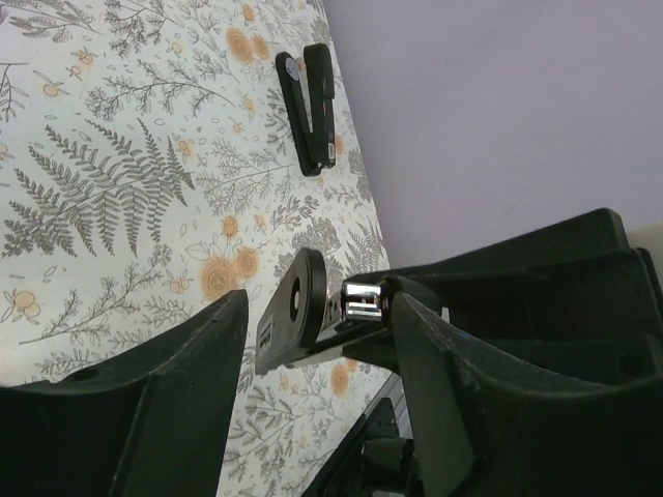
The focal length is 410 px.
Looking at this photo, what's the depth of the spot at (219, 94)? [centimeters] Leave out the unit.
40.4
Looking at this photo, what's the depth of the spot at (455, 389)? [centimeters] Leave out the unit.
7.8
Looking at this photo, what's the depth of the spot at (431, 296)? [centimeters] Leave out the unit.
18.5
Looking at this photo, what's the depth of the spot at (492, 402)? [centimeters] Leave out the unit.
6.1
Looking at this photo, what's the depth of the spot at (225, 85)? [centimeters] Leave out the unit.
41.3
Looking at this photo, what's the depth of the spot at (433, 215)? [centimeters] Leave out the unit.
67.7
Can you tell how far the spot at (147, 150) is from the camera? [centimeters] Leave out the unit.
32.3
